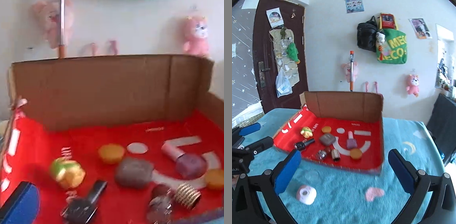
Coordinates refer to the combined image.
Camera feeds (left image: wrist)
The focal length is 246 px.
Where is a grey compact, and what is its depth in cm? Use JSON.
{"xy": [134, 174], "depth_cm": 31.9}
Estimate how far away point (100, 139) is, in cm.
42.2
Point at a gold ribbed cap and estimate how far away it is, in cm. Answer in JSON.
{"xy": [188, 194], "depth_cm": 28.6}
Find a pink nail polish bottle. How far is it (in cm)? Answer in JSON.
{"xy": [182, 160], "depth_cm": 35.3}
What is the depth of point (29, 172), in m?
0.31
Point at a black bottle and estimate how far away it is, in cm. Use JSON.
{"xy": [86, 205], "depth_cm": 26.5}
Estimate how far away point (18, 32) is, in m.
1.13
